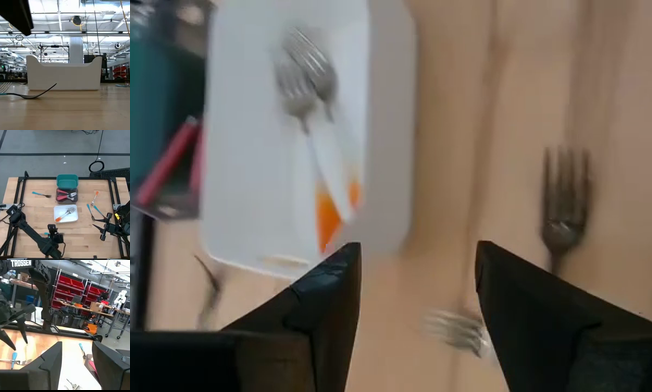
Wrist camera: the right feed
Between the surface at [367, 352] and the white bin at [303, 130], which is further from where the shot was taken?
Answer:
white bin at [303, 130]
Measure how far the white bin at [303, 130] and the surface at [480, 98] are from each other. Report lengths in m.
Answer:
0.155
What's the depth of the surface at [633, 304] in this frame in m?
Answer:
0.170
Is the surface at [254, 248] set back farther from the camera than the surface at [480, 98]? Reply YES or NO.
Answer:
YES
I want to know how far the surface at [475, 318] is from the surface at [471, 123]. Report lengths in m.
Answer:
0.120
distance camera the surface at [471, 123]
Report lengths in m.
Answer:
0.224
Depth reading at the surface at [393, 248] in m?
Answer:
0.246
